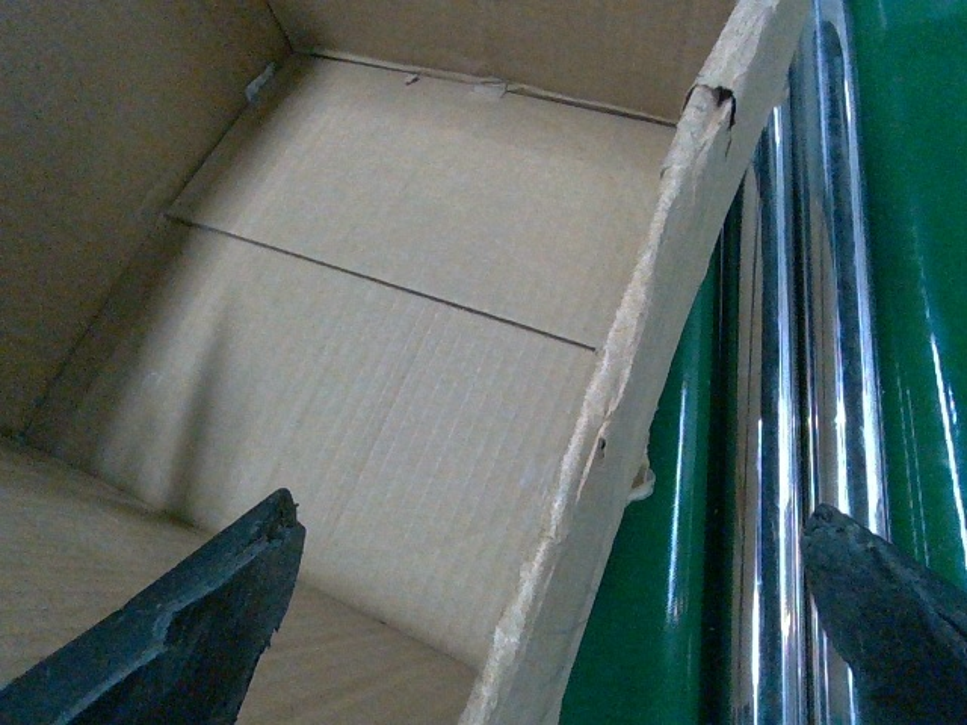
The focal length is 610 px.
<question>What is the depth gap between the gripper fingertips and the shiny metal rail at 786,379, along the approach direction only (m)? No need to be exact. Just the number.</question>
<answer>0.18</answer>
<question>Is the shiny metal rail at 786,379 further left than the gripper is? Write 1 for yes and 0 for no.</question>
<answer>0</answer>
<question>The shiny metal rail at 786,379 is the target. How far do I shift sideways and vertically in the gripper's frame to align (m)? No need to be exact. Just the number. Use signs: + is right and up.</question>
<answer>(0.13, -0.08)</answer>
